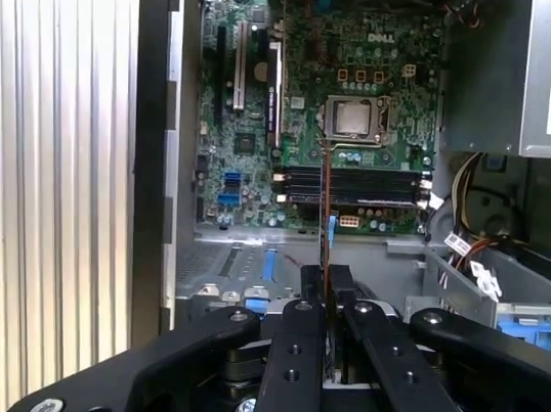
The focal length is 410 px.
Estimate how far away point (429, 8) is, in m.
0.343
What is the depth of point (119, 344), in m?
0.447
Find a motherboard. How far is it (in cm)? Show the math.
Pixel: (299, 79)
Edge pixels: (199, 107), (437, 118)
Apparent size = √((437 − 199)² + (118 − 107)²) = 238 px
Real size ≈ 24.6 cm
Distance = focal length × real size / apparent size = 410 × 24.6 / 238 = 42.4 cm
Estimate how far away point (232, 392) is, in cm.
10.7
